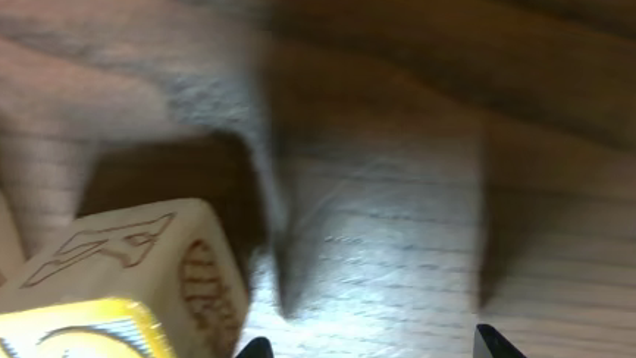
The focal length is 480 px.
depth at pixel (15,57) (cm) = 8.7
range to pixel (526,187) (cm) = 8.7
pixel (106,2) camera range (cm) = 8.1
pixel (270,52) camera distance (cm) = 8.2
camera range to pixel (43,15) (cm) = 8.4
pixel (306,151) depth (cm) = 8.9
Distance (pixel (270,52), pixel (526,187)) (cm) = 5.2
